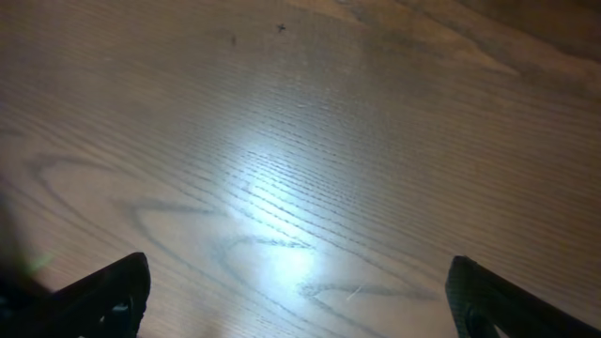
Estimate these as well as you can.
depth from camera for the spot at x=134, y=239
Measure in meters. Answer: 0.308 meters, roughly.
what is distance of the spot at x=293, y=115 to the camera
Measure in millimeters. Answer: That's 237 millimeters.
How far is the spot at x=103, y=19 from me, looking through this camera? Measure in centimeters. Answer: Depth: 24.7 centimeters.
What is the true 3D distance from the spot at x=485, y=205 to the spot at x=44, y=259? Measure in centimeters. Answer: About 45.4 centimeters.
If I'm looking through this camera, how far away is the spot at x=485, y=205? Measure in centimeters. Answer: It's roughly 22.6 centimeters from the lens.
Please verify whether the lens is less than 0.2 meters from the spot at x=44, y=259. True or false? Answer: false
